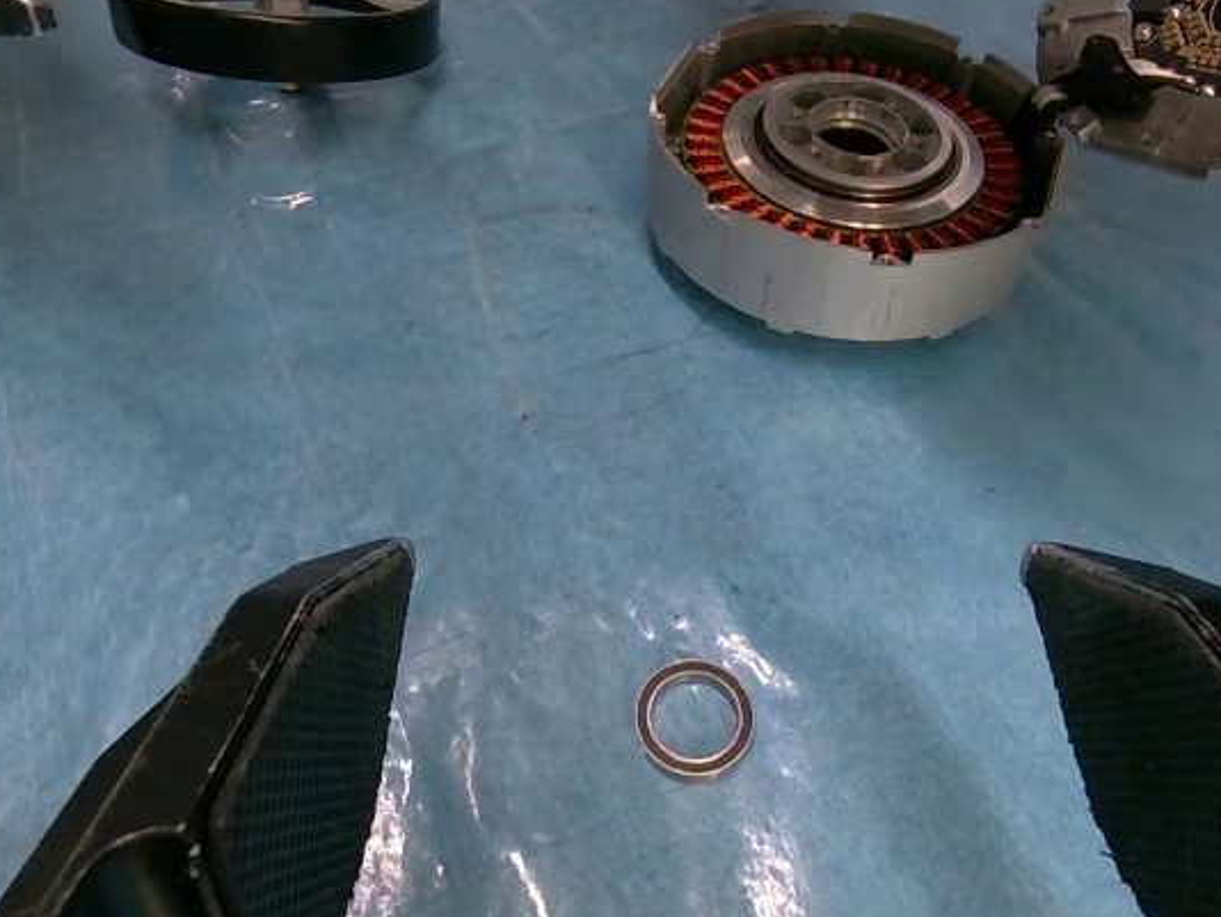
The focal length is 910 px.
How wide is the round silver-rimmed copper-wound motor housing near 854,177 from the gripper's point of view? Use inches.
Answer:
My estimate is 3.5 inches.
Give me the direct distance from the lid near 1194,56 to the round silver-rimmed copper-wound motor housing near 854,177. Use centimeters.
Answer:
About 8.2 centimeters, straight-line.
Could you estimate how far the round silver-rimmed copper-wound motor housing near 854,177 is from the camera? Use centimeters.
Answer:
The round silver-rimmed copper-wound motor housing near 854,177 sits about 19.2 centimeters away.
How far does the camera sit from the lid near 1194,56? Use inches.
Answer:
Maybe 7.7 inches.
